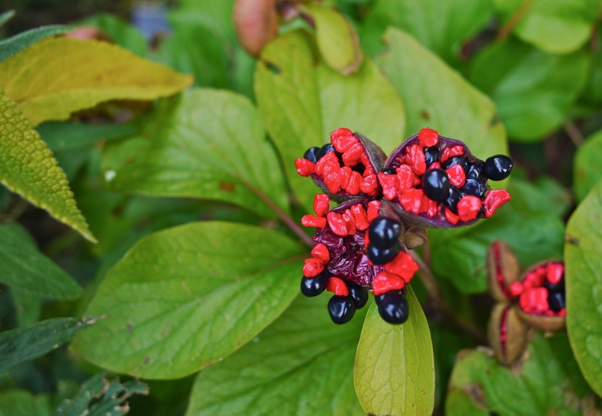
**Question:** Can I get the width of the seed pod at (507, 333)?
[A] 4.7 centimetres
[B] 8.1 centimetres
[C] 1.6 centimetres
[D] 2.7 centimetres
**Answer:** [C] 1.6 centimetres

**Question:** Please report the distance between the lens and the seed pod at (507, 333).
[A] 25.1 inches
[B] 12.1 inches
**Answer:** [B] 12.1 inches

